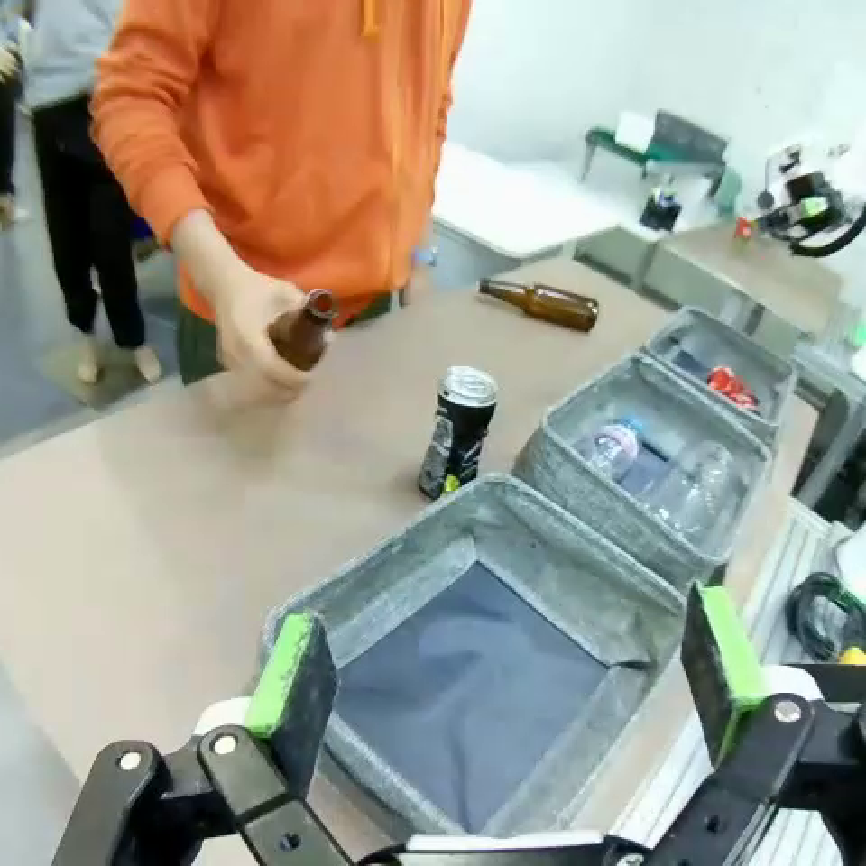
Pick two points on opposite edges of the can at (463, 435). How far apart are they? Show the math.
Real size: about 4.6 cm
Edges: (435, 429), (482, 439)
Size in the image = sqrt((482 - 435)^2 + (439 - 429)^2) = 48 px
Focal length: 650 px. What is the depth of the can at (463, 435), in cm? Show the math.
Distance from the camera = focal length * real size / size in the image = 650 * 4.6 / 48 = 62.3 cm
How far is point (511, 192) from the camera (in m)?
1.547
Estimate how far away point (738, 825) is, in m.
0.063
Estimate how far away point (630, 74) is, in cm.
253.0
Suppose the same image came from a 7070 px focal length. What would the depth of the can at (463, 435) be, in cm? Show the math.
Distance from the camera = focal length * real size / size in the image = 7070 * 4.6 / 48 = 677.5 cm
